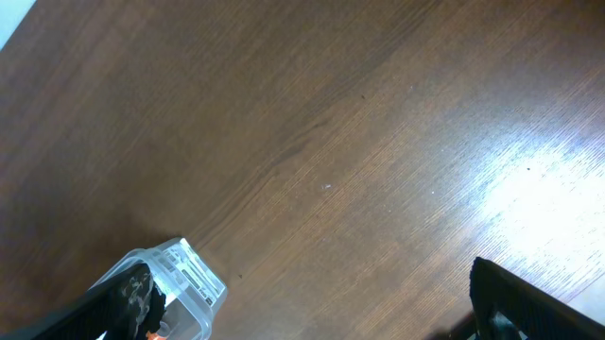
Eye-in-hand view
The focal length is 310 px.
pixel <396, 51> depth estimate (cm): 38.4
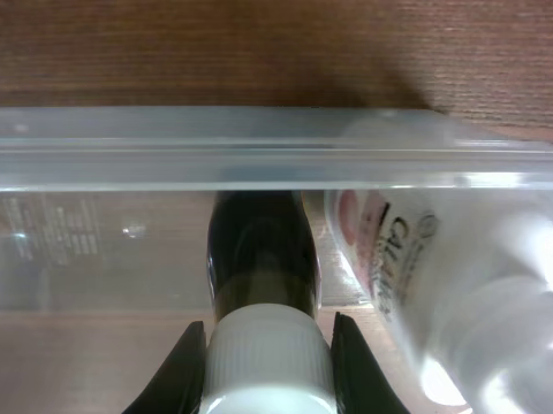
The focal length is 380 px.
pixel <471, 362> depth estimate (cm): 7.8
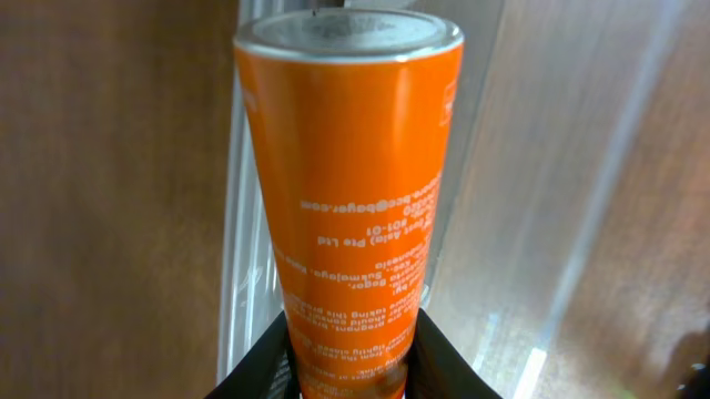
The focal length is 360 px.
pixel <555, 203> depth estimate (cm): 24.3
